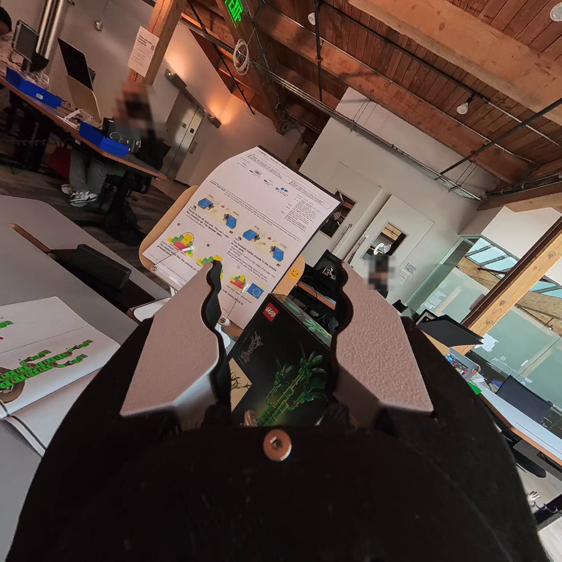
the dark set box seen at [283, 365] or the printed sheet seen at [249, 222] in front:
the dark set box
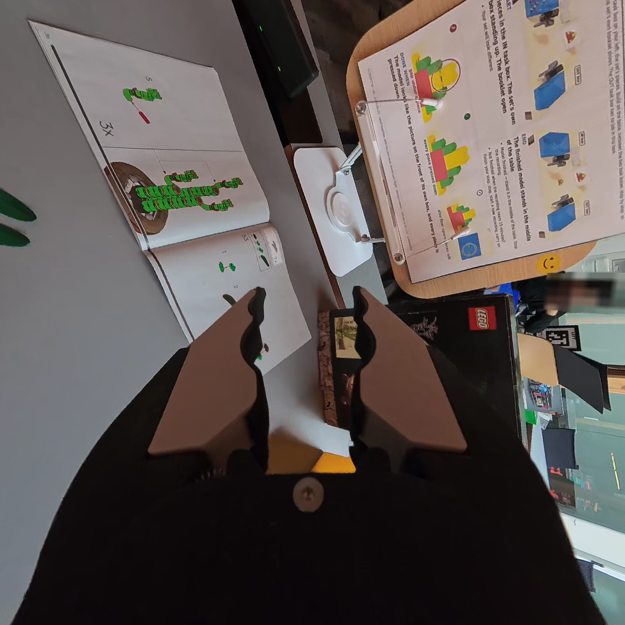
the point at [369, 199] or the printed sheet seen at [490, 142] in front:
the printed sheet seen at [490, 142]
